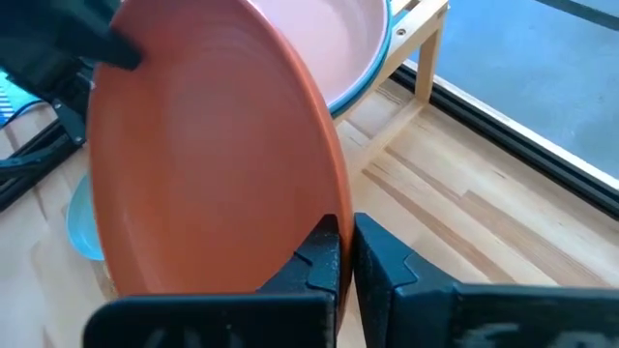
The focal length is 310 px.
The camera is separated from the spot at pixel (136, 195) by 19 centimeters.
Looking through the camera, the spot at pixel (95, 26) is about 15 centimeters away.
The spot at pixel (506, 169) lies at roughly 39 centimeters from the camera.
